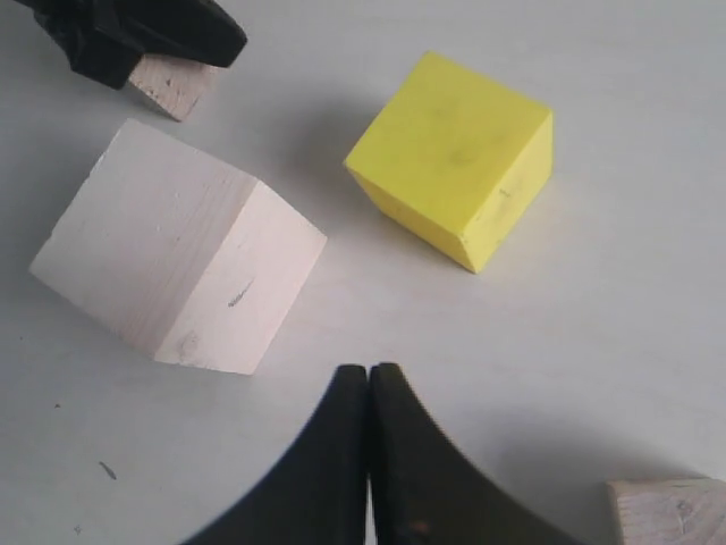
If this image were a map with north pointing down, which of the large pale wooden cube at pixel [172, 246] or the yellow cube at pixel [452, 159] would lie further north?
the large pale wooden cube
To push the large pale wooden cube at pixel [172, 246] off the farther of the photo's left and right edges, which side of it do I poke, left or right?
left
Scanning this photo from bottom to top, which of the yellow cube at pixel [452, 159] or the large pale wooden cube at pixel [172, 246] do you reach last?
the yellow cube
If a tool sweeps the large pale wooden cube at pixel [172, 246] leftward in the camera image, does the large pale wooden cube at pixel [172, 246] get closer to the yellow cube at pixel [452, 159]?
no
